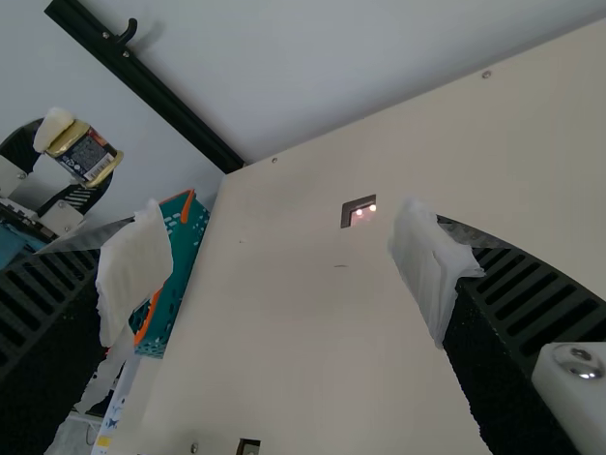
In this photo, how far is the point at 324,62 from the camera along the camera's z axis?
699mm

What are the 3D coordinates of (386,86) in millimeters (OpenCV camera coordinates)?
(158, -267, 719)

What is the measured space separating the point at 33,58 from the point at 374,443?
0.937 meters

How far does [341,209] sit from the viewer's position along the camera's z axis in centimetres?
63.0

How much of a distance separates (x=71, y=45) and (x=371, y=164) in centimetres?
63.1

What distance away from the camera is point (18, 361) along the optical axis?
0.065 metres

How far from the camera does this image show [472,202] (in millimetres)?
496

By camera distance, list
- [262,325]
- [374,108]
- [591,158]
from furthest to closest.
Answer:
[374,108] → [262,325] → [591,158]

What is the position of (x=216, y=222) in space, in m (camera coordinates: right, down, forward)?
(-0.190, -0.012, 0.840)

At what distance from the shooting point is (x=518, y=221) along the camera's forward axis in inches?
17.63

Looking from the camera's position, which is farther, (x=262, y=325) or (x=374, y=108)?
(x=374, y=108)

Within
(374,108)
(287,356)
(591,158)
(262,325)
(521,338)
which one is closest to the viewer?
(521,338)

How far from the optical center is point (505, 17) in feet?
1.938

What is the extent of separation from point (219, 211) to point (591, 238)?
673 mm

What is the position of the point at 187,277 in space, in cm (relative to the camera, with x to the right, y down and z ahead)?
(-24.2, 10.4, 79.3)

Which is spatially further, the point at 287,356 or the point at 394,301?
the point at 287,356

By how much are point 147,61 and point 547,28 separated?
2.337ft

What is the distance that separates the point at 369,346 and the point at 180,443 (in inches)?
13.43

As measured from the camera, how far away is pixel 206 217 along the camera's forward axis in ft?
2.912

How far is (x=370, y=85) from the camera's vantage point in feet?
2.371

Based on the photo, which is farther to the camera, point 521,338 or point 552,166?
point 552,166

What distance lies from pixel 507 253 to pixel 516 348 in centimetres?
2.6

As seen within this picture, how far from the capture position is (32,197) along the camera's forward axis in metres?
1.233
